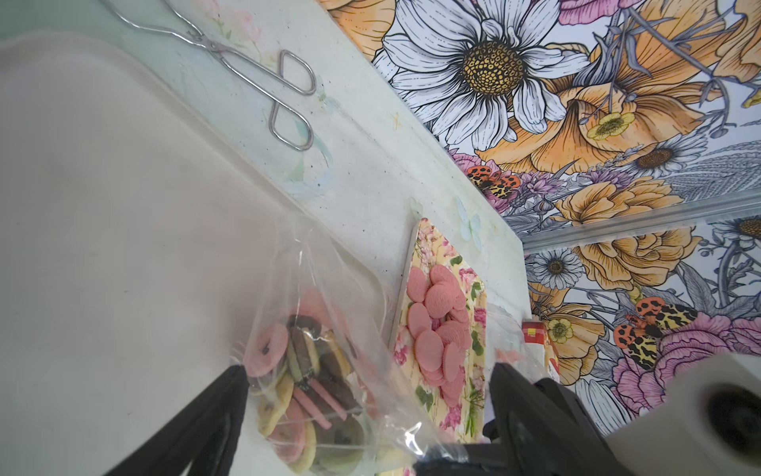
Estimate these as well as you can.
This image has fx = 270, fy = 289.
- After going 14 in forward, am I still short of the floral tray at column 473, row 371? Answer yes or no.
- no
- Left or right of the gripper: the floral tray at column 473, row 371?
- right
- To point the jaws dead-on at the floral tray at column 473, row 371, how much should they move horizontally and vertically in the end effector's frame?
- right 6.2 in and down 11.1 in
